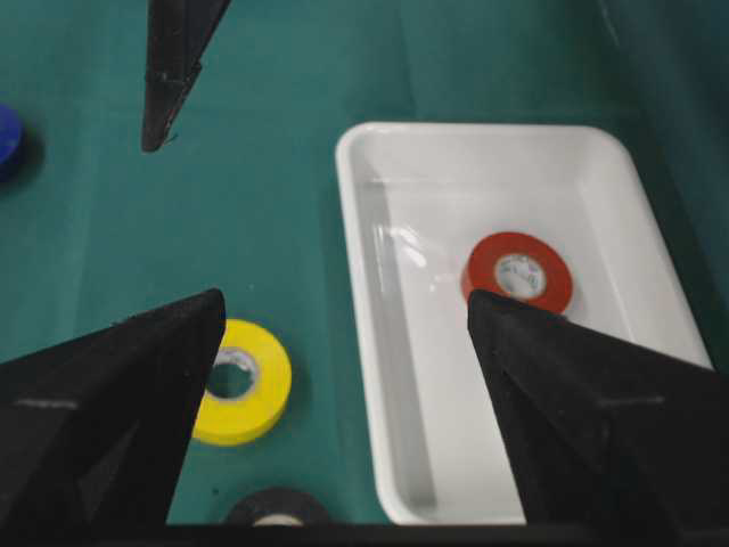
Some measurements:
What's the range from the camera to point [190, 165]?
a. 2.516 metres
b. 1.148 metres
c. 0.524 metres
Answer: c. 0.524 metres
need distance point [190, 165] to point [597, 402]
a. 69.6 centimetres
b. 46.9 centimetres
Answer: b. 46.9 centimetres
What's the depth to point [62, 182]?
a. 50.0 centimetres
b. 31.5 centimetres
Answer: a. 50.0 centimetres
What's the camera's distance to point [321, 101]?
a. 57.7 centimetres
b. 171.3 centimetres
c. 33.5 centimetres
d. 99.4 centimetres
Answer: a. 57.7 centimetres
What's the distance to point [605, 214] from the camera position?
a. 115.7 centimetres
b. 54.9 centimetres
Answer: b. 54.9 centimetres
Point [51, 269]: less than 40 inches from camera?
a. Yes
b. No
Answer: a. Yes
